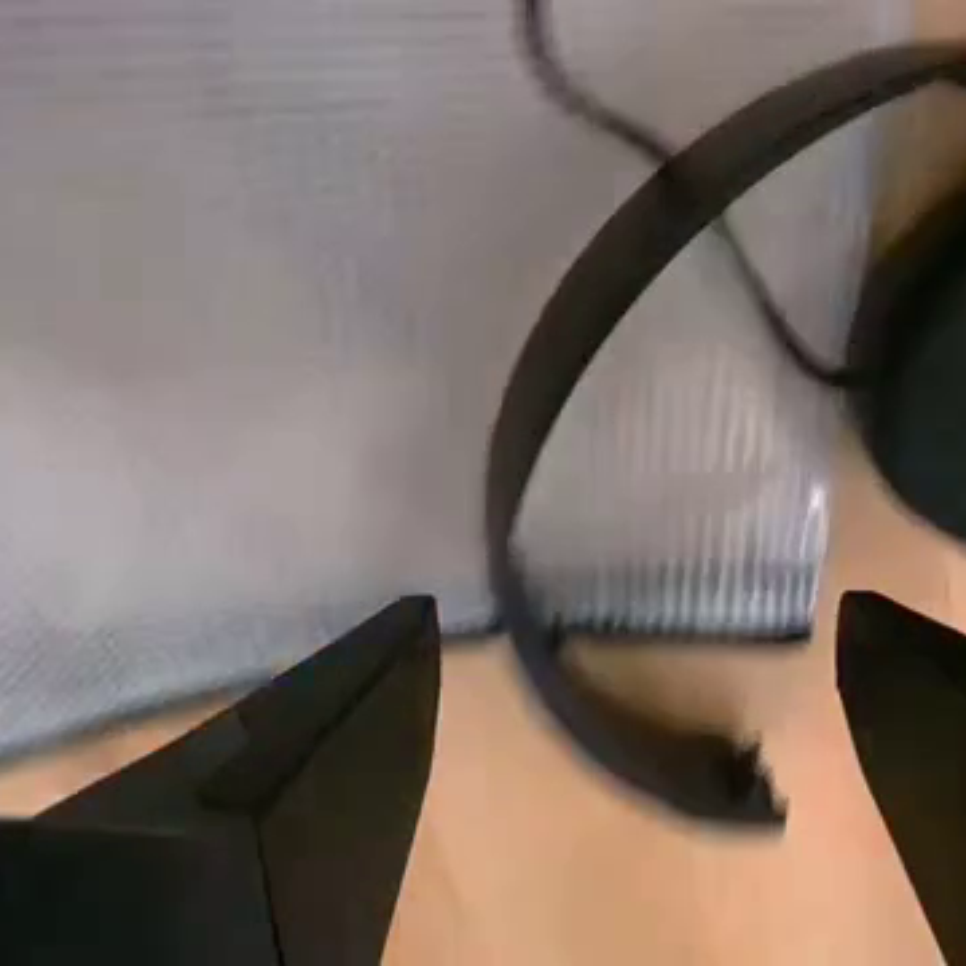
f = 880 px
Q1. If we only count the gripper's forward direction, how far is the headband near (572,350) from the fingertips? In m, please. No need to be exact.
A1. about 0.06 m

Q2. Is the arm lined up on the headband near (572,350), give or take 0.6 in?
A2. no

